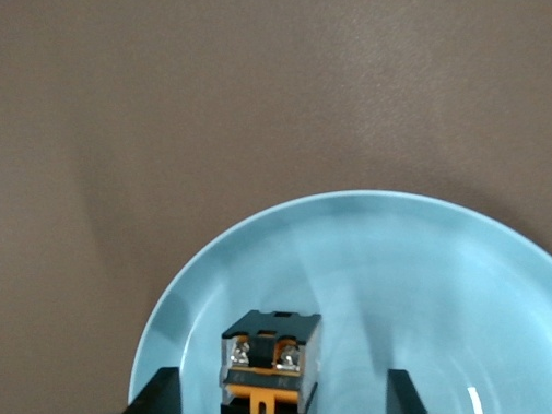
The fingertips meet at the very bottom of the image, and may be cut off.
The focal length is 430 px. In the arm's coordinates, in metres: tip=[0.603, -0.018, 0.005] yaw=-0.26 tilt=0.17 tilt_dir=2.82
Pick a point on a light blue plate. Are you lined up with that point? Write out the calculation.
Light blue plate: at (470, 300)
Spot straight below the gripper: (283, 398)
Error right in the picture ≈ 0.070 m
Error up in the picture ≈ 0.038 m
Picture right, in the arm's axes = (cos(yaw), sin(yaw)) = (cos(-0.26), sin(-0.26)) = (0.966, -0.257)
Picture up, in the arm's axes = (-sin(yaw), cos(yaw)) = (0.257, 0.966)
Move = error right * picture right + error up * picture up = 0.070 * (0.966, -0.257) + 0.038 * (0.257, 0.966) = (0.077, 0.019) m
New position = tip + move = (0.603, -0.018) + (0.077, 0.019) = (0.680, 0.001) m
Distance to move = sqrt(0.077^2 + 0.019^2) = 0.079 m
Lined up (within 0.02 m)? 0.079 >= 0.02, so no
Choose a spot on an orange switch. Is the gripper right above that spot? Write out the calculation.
Orange switch: at (271, 381)
Spot straight below the gripper: (283, 398)
Error right in the picture ≈ 0.002 m
Error up in the picture ≈ 0.016 m
Picture right, in the arm's axes = (cos(yaw), sin(yaw)) = (cos(-0.26), sin(-0.26)) = (0.966, -0.257)
Picture up, in the arm's axes = (-sin(yaw), cos(yaw)) = (0.257, 0.966)
Move = error right * picture right + error up * picture up = 0.002 * (0.966, -0.257) + 0.016 * (0.257, 0.966) = (0.006, 0.015) m
New position = tip + move = (0.603, -0.018) + (0.006, 0.015) = (0.609, -0.003) m
Distance to move = sqrt(0.006^2 + 0.015^2) = 0.016 m
Lined up (within 0.02 m)? 0.016 < 0.02, so yes
